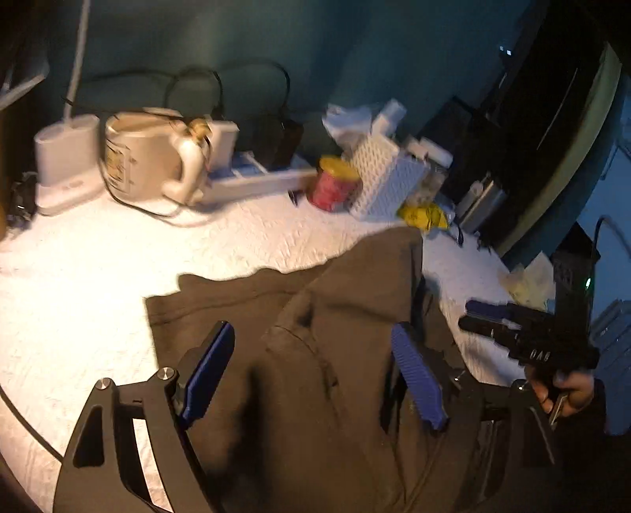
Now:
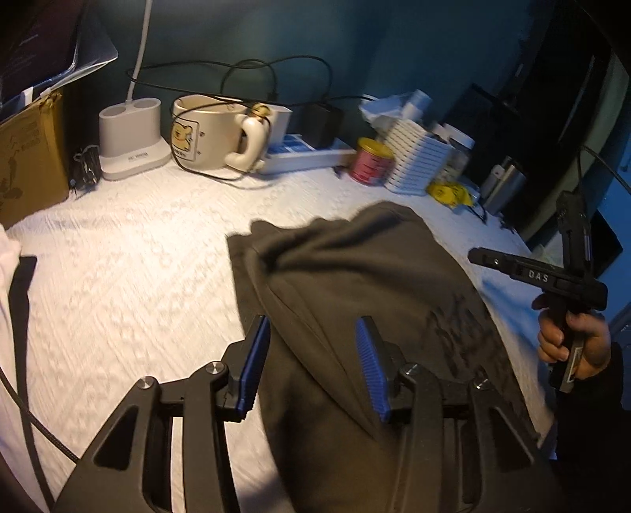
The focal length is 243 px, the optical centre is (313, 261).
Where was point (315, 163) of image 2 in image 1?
[267, 188]
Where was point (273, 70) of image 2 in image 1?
[220, 80]
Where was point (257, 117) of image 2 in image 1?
[195, 140]
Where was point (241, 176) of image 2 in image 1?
[178, 209]
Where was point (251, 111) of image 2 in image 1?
[190, 132]
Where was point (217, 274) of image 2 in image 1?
[139, 346]
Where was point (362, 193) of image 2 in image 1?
[321, 224]
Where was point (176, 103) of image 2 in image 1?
[109, 124]
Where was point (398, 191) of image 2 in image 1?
[365, 217]
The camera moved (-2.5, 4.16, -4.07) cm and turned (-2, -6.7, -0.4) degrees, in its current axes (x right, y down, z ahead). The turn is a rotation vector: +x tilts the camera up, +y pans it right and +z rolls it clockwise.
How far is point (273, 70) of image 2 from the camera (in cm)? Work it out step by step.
Same point in image 1: (220, 80)
Lens distortion: too large to triangulate
Depth ≈ 24.9 cm
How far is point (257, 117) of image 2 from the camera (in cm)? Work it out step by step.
Same point in image 1: (195, 140)
Lens distortion: too large to triangulate
Depth ≈ 23.8 cm
